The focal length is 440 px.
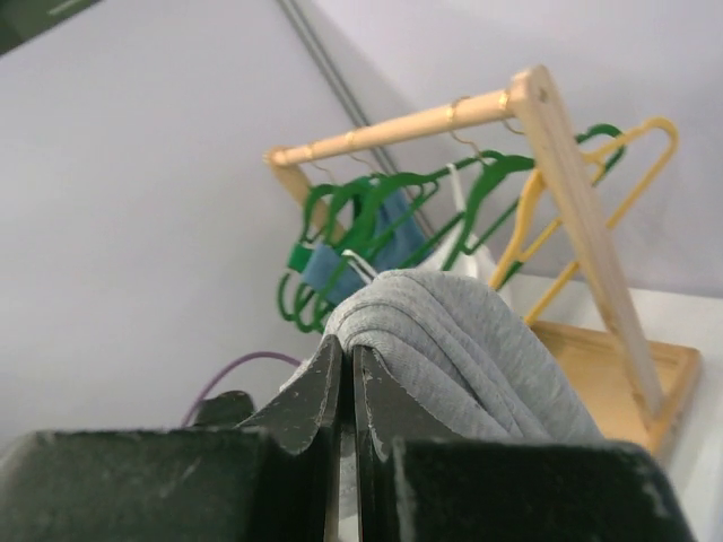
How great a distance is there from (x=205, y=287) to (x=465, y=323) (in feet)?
2.503

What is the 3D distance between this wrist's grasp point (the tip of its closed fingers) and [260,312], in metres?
0.797

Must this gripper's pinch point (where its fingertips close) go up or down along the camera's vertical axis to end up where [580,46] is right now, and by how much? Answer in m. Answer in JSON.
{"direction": "up", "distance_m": 0.337}

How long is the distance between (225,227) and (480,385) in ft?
2.541

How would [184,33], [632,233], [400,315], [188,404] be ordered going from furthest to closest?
[188,404], [632,233], [184,33], [400,315]

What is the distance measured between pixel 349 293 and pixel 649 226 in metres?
0.538

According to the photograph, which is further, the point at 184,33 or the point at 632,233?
the point at 632,233

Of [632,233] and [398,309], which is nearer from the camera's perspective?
[398,309]

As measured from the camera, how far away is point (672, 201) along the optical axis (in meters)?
0.704

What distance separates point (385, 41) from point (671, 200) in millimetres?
565

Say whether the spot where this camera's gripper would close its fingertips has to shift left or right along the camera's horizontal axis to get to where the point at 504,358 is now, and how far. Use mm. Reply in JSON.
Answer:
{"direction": "right", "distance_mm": 55}

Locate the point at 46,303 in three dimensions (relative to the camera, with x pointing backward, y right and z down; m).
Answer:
(-0.692, -0.497, 0.045)

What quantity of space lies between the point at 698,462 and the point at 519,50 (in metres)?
0.642

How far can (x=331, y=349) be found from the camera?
0.391 feet

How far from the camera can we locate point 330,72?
93.3 cm

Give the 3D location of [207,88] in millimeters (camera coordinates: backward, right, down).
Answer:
(-787, -276, -333)

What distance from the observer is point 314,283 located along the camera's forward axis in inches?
26.42

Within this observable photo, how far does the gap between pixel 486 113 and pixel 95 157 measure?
2.023 ft

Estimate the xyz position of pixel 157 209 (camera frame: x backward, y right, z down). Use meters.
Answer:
(-0.768, -0.355, -0.114)

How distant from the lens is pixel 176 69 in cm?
75.2

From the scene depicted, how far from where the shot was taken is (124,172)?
72.9cm

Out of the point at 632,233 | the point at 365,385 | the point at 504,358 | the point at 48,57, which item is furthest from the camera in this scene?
the point at 632,233

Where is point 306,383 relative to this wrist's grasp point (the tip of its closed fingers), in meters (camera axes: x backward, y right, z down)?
(0.053, -0.008, 0.003)

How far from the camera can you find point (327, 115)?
0.939 m

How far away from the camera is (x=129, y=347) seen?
77.6 centimetres

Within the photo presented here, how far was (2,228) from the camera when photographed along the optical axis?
646 mm

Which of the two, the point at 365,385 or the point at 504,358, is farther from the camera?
the point at 504,358
